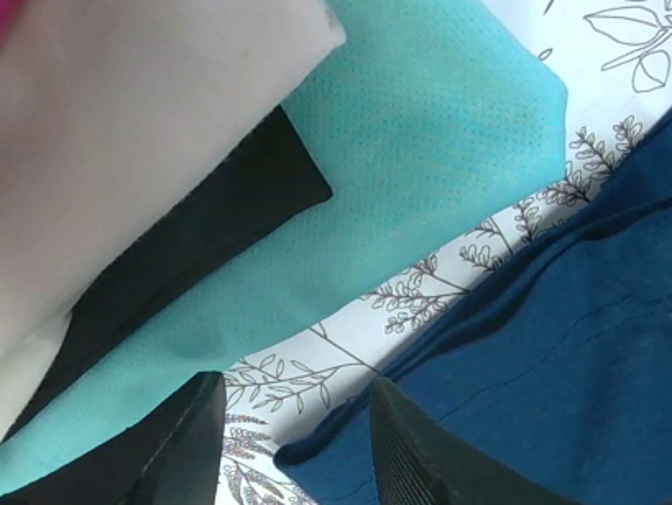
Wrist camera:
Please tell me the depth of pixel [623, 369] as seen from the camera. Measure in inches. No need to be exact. 7
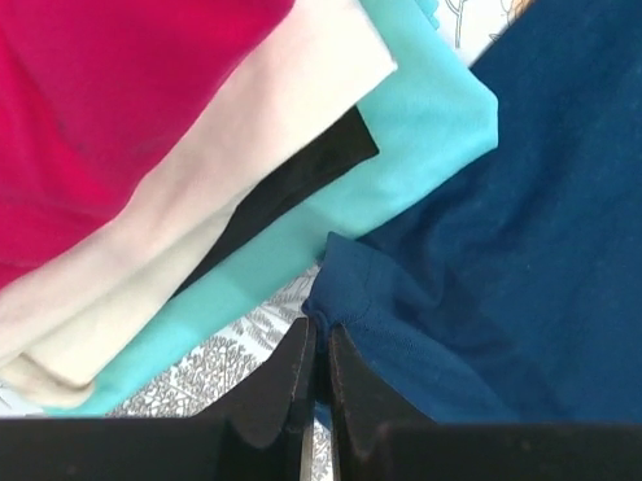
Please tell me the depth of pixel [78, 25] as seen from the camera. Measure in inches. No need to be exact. 5
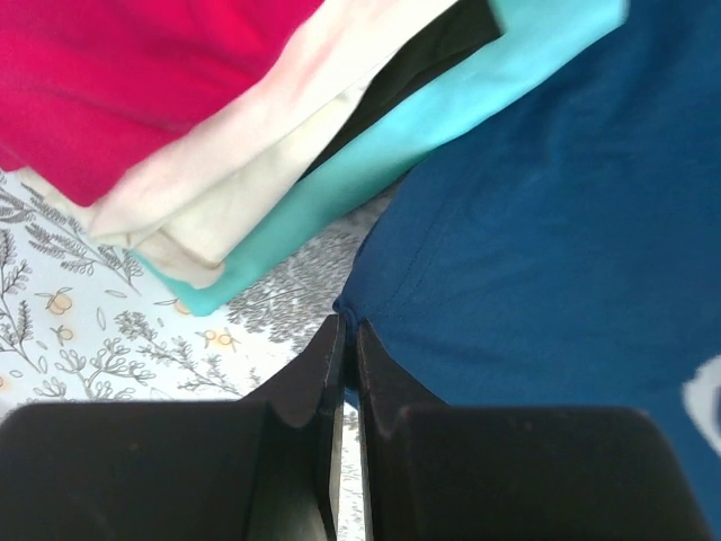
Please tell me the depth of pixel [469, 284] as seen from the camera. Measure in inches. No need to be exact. 10
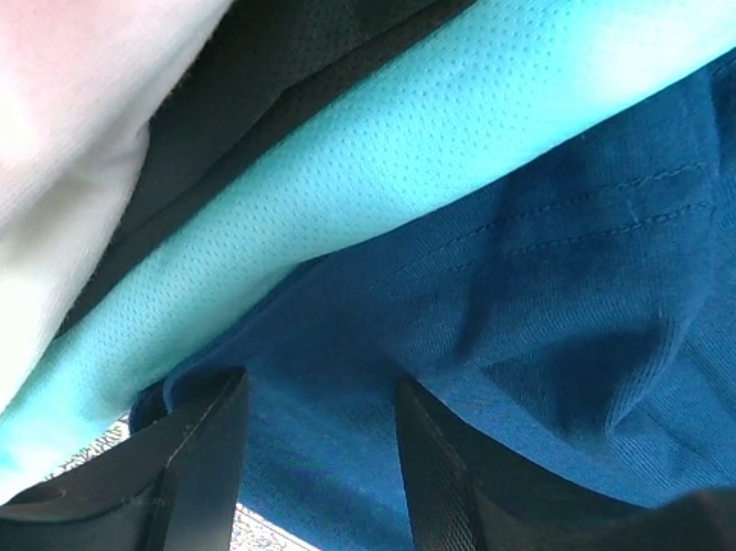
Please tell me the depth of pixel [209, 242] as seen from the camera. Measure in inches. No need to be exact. 4
